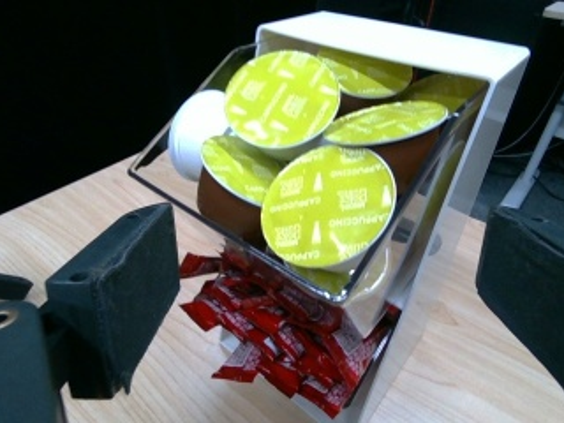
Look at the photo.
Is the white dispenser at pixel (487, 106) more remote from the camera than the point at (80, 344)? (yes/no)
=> yes
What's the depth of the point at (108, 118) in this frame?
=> Approximately 128.2 cm.
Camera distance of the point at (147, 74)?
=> 130.2 cm from the camera.
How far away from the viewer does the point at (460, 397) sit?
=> I'd estimate 30.2 cm.
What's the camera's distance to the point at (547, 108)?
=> 162.7 cm.
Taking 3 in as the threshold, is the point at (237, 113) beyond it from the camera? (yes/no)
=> yes
